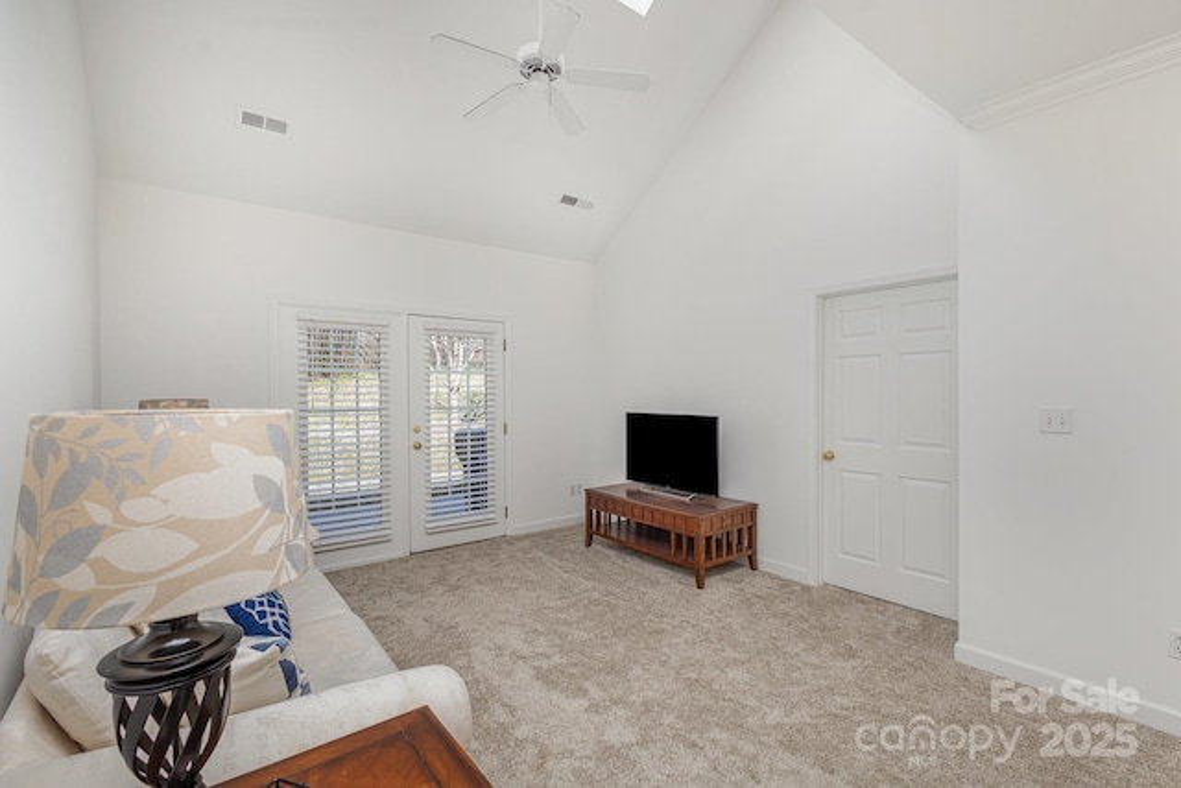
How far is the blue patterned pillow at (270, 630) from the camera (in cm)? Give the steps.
Endpoints: (262, 594), (296, 696)
True span ≈ 35.9 cm
Span in the image = √((296 − 262)² + (696 − 594)²) = 108 px
Focal length ≈ 560 px
Depth = focal length × true span / span in the image = 560 × 35.9 / 108 = 186.1 cm
